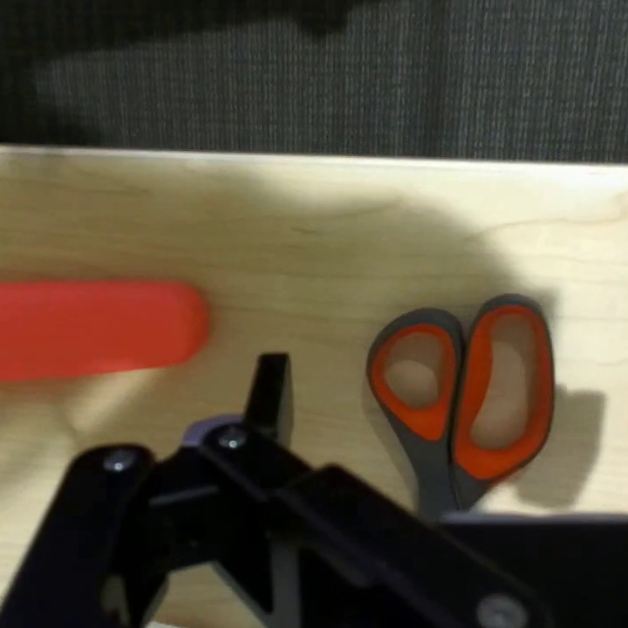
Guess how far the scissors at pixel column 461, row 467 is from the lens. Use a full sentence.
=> The distance between the lens and the scissors at pixel column 461, row 467 is 10.2 inches.
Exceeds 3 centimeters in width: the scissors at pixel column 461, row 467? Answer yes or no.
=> yes
